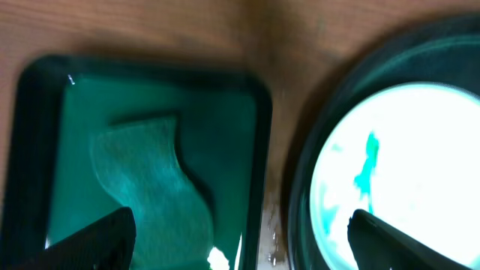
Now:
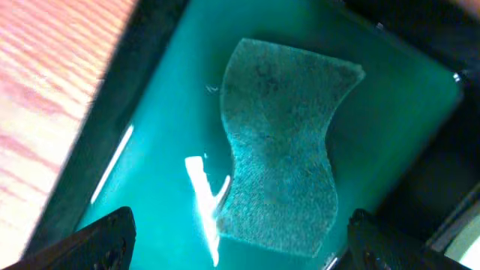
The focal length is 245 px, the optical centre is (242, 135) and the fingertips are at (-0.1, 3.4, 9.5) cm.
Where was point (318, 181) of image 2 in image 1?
[184, 201]
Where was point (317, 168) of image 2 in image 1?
[181, 192]
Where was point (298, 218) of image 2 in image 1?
[181, 233]
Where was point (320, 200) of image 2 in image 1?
[191, 213]
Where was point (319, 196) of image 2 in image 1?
[189, 211]
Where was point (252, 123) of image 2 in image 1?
[121, 183]
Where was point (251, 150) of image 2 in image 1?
[130, 199]
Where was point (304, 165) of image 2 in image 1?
[170, 194]
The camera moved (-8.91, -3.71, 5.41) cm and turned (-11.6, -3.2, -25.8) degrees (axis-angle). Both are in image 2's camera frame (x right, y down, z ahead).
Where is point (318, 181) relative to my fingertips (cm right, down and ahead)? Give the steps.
Match in image 1: (184, 201)
Lens distortion: small
With the camera's turn undone = (184, 201) rotated by (11.6, 3.2, 25.8) degrees = (188, 124)
Parallax in x = 188 - 318 = -130 px
Pixels from centre = 188 - 242 = -54 px
Depth = (focal length · move right - pixels from centre · move ahead) / parallax = (245 · (-8.91) - (-54) · 5.41) / (-130) = (-2182.95 - (-292.14)) / (-130) = -1890.81 / (-130) = 14.5 cm
Right of the camera = (x - centre x) · depth / focal length = (318 - 242) · 14.5 / 245 = 4.5 cm
Down from the camera = (y - centre y) · depth / focal length = (181 - 135) · 14.5 / 245 = 2.7 cm
Offset = (right, down, depth) - fingertips = (4.5, 2.7, 14.5) - (-0.1, 3.4, 9.5) = (4.6, -0.7, 5.0) cm
Between the fingers? no
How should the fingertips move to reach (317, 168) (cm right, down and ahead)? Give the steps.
Match in image 1: (181, 192)
Lens distortion: small
With the camera's turn undone = (181, 192) rotated by (11.6, 3.2, 25.8) degrees = (188, 115)
Parallax in x = 188 - 317 = -129 px
Pixels from centre = 188 - 242 = -54 px
Depth = (focal length · move right - pixels from centre · move ahead) / parallax = (245 · (-8.91) - (-54) · 5.41) / (-129) = (-2182.95 - (-292.14)) / (-129) = -1890.81 / (-129) = 14.7 cm
Right of the camera = (x - centre x) · depth / focal length = (317 - 242) · 14.7 / 245 = 4.5 cm
Down from the camera = (y - centre y) · depth / focal length = (168 - 135) · 14.7 / 245 = 2.0 cm
Offset = (right, down, depth) - fingertips = (4.5, 2.0, 14.7) - (-0.1, 3.4, 9.5) = (4.6, -1.4, 5.2) cm
Between the fingers? no
